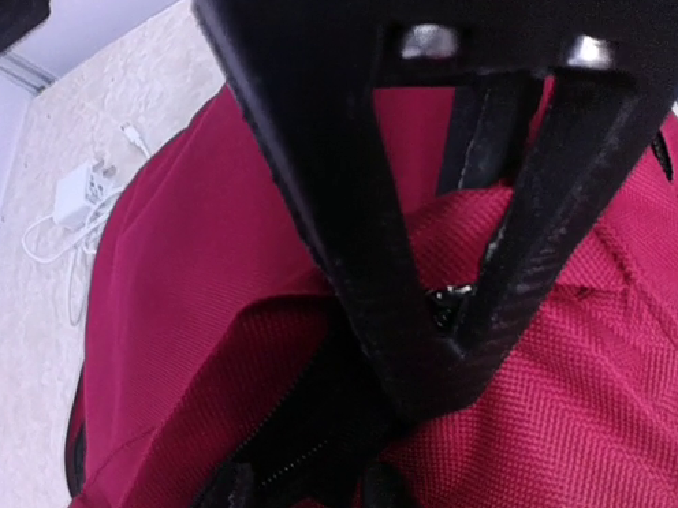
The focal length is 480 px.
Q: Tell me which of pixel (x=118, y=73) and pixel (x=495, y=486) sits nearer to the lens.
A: pixel (x=495, y=486)
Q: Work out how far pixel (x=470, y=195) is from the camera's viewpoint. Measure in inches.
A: 3.1 inches
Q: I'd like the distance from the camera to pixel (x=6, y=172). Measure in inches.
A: 22.6 inches
